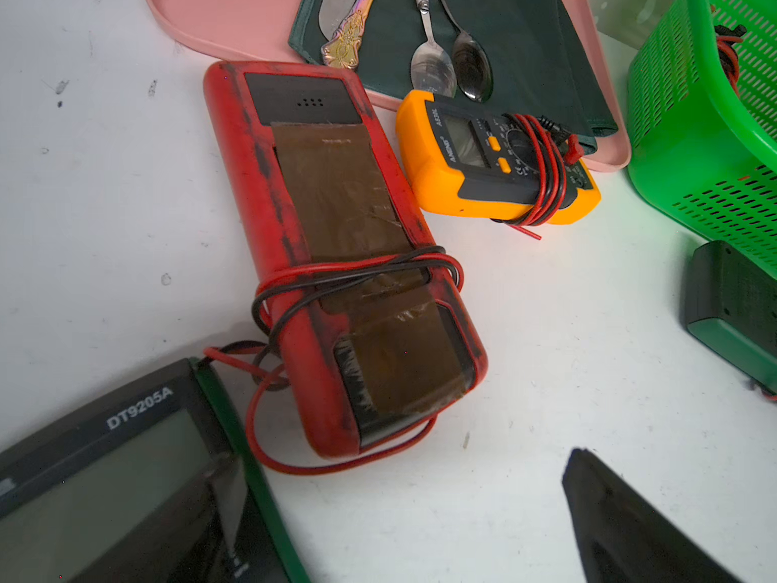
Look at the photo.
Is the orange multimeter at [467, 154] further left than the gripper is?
No
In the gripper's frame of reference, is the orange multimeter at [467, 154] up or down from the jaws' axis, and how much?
5.7 centimetres up
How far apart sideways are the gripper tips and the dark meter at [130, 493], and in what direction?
9.3 centimetres left
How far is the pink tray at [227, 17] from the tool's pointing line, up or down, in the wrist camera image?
12.8 centimetres up
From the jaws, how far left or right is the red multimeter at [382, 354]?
1.0 centimetres left
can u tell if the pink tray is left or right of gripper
Left
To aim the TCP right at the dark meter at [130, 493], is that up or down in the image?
Down
